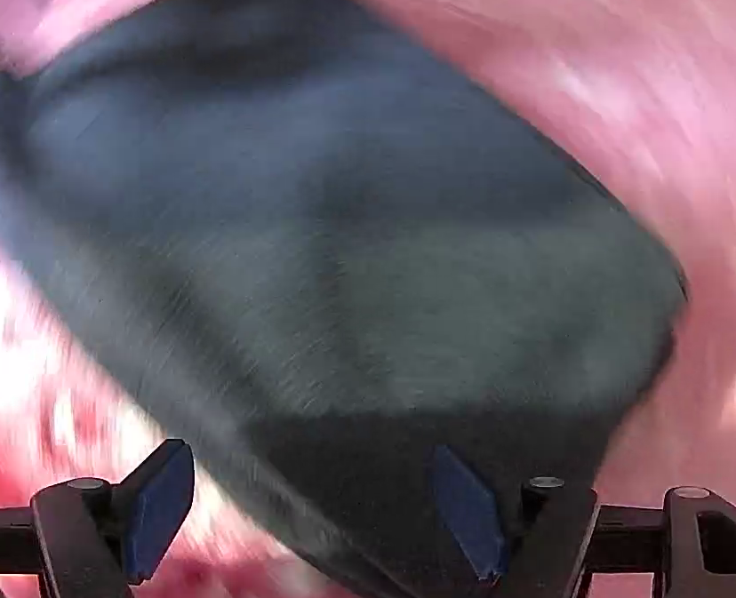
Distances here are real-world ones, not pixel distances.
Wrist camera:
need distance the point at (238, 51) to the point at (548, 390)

Straight line: 8.7 in.

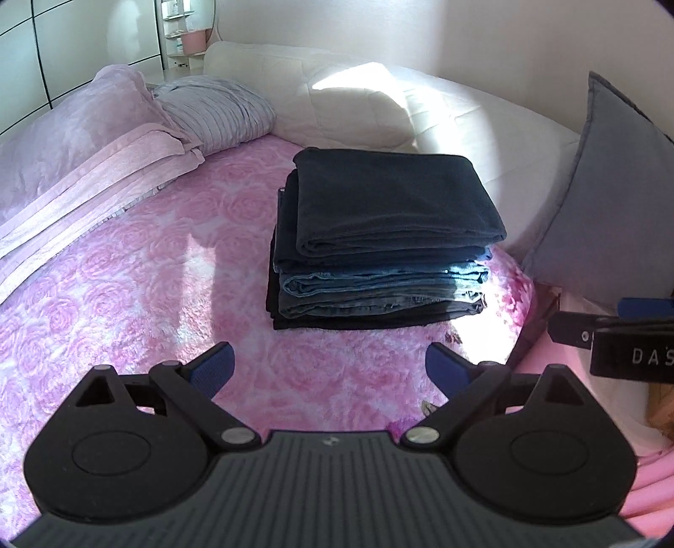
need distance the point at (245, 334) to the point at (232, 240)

Straight line: 8.7 in.

